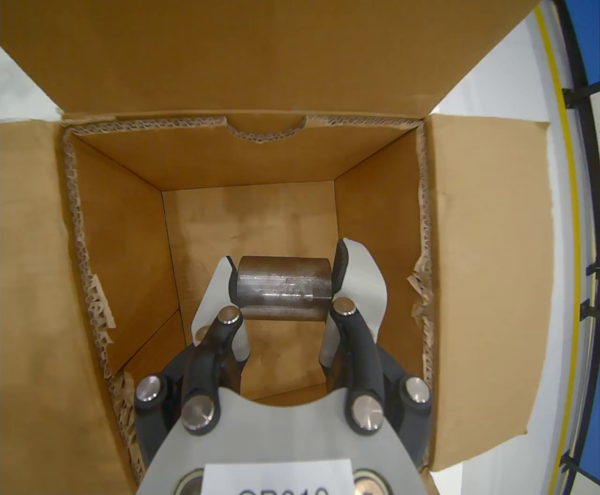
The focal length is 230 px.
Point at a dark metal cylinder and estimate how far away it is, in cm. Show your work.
Pixel: (283, 290)
Endpoints: (281, 320), (283, 256)
Size in the image = √((283 - 281)² + (320 - 256)²) = 64 px
Real size ≈ 3.2 cm
Distance = focal length · real size / size in the image = 230 · 3.2 / 64 = 11.5 cm
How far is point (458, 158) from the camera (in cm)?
16.6
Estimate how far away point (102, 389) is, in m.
0.13
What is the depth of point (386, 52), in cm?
10.0
